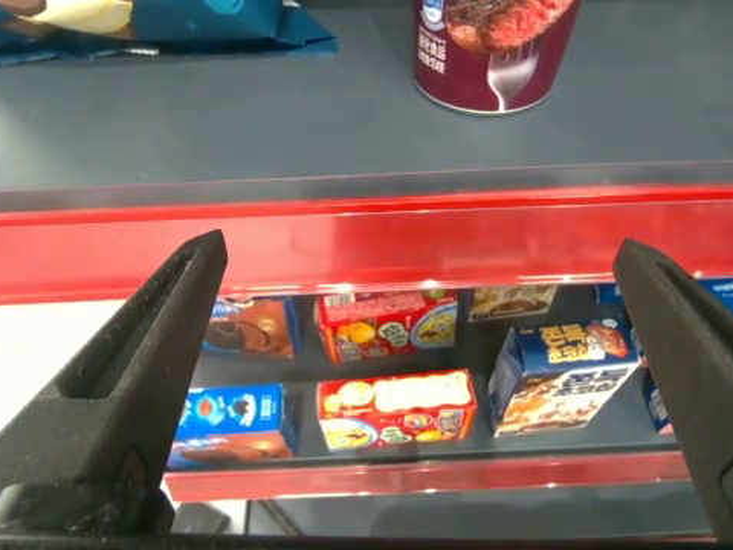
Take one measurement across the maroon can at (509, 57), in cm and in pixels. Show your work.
Real span ~ 6.1 cm
Edges: (416, 57), (561, 57)
Span in the image = 561 - 416 = 145 px
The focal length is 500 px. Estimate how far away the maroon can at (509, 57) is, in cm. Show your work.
Depth = focal length * real span / span in the image = 500 * 6.1 / 145 = 21.0 cm
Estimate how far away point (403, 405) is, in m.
0.456
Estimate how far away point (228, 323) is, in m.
0.528
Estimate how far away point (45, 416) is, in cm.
7.3
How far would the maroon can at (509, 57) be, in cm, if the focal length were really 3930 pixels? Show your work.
Depth = focal length * real span / span in the image = 3930 * 6.1 / 145 = 165.3 cm
